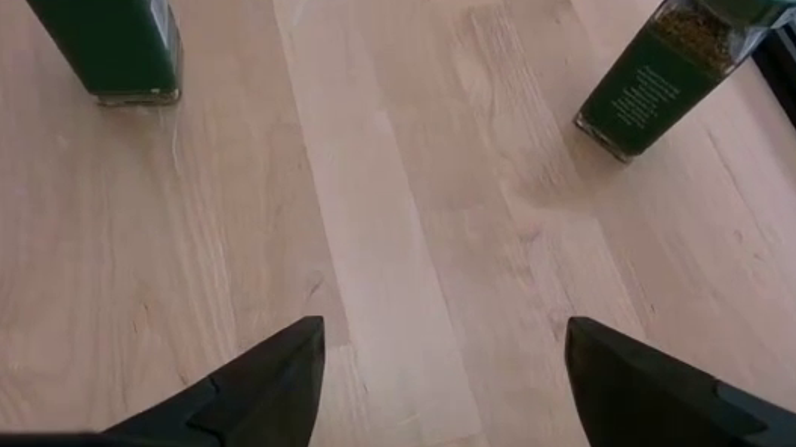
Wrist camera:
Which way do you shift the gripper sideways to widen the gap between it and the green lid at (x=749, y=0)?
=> Left.
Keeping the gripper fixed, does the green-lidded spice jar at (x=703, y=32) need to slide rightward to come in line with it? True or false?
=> False.
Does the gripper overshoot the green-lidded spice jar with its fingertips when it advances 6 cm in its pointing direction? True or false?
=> False.
